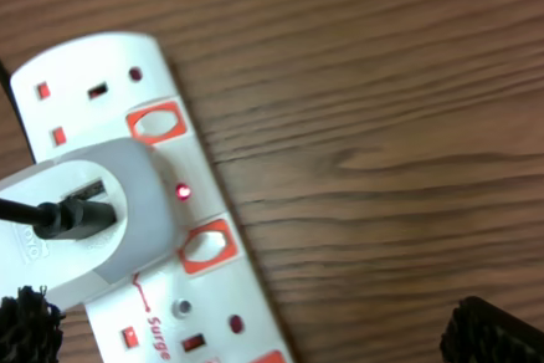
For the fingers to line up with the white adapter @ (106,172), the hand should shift 5.0 cm to the left.
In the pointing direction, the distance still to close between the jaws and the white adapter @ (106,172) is 4.5 cm.
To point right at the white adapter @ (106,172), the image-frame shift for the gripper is up.
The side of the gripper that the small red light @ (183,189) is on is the left.
